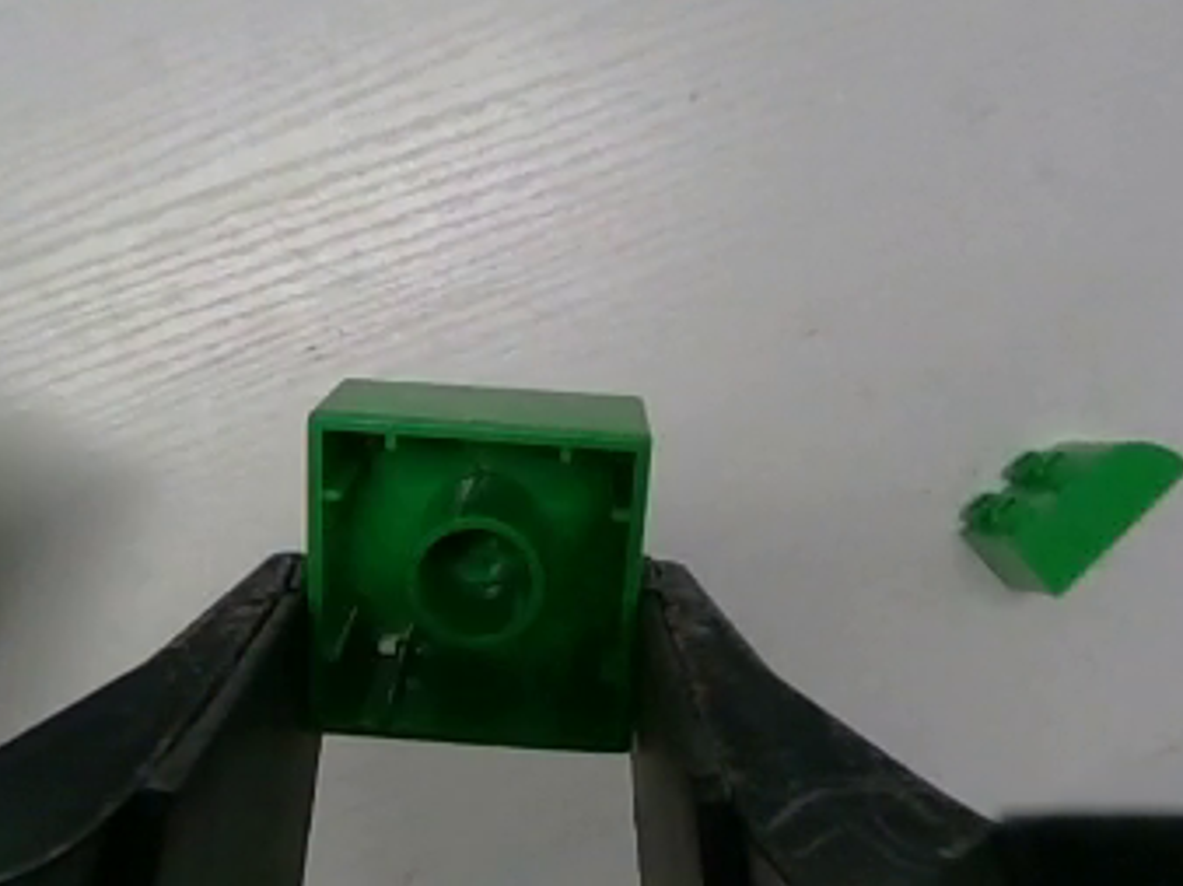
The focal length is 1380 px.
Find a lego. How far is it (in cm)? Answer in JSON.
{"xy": [1069, 495], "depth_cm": 33.5}
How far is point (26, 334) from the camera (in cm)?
34.3
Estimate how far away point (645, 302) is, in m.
0.356
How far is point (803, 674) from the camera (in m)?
0.361
